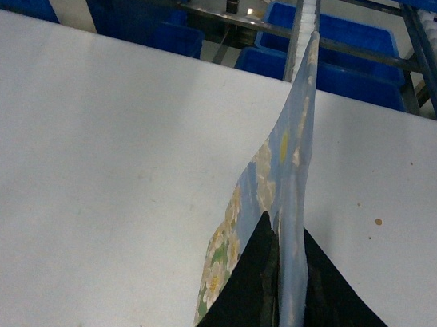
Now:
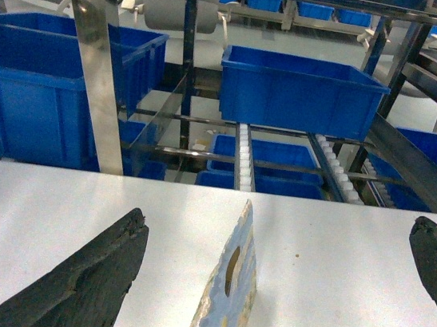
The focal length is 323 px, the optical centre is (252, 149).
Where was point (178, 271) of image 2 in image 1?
[156, 218]
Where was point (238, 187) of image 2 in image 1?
[289, 76]
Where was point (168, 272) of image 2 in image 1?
[138, 217]
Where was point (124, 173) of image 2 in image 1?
[97, 30]
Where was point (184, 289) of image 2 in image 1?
[160, 253]
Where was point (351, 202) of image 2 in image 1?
out of view
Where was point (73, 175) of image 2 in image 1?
[10, 23]
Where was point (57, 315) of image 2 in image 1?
on the gripper
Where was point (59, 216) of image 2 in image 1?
out of view
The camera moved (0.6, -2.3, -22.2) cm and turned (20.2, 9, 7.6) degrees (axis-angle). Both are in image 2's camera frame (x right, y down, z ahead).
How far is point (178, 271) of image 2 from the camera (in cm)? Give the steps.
In image 1: (156, 218)
Lens distortion: small
Corrected for the turn = (156, 218) rotated by (-20.2, -9, -7.6) degrees = (96, 383)
Parallax in y = 383 − 271 = 112 px
Pixels from centre = 383 − 149 = 234 px
Depth = (focal length × move down − pixels from centre × move ahead) / parallax = (323 × (-2.3) − 234 × (-22.2)) / 112 = (-742.9 − (-5194.8)) / 112 = 4451.9 / 112 = 39.7 cm
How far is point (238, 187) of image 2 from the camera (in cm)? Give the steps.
In image 1: (289, 76)
Lens distortion: small
Corrected for the turn = (289, 76) rotated by (-20.2, -9, -7.6) degrees = (235, 190)
Parallax in x = 235 − 238 = -3 px, too small to triangulate
Estimated depth ≈ 63.6 cm
